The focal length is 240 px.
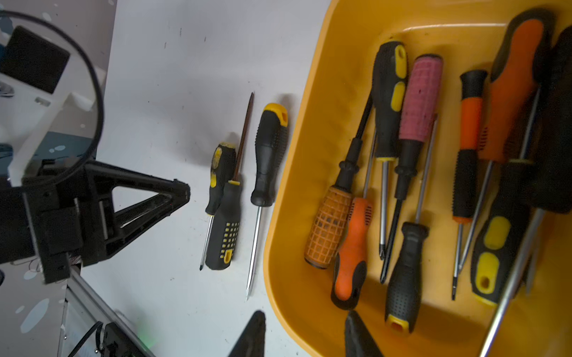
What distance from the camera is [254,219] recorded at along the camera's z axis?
0.265 meters

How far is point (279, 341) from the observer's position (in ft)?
0.773

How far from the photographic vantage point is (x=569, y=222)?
0.113 metres

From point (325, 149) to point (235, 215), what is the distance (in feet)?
0.417

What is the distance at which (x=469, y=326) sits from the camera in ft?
0.492

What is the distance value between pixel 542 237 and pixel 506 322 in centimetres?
5.3

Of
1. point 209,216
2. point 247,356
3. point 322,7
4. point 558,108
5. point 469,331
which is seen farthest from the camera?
point 209,216

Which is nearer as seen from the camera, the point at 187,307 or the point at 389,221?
the point at 389,221

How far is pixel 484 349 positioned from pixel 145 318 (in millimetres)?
421

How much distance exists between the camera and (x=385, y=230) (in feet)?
0.595

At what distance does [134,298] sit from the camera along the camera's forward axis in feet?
1.268

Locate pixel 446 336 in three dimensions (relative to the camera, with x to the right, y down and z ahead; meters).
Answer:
(0.112, 0.103, 0.155)

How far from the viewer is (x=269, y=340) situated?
0.242 meters

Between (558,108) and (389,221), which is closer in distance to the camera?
(558,108)

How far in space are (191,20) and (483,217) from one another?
1.342ft

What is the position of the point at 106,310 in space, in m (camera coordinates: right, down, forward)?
(-0.315, 0.218, 0.430)

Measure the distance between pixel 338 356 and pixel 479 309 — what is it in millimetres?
99

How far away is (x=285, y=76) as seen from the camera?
0.839 ft

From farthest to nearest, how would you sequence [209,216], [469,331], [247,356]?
[209,216]
[469,331]
[247,356]

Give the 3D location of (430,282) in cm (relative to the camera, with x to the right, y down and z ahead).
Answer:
(10.7, 7.1, 16.6)

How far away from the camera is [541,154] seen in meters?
0.119

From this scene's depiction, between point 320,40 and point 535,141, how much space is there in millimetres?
144

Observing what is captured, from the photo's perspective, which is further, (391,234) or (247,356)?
(391,234)
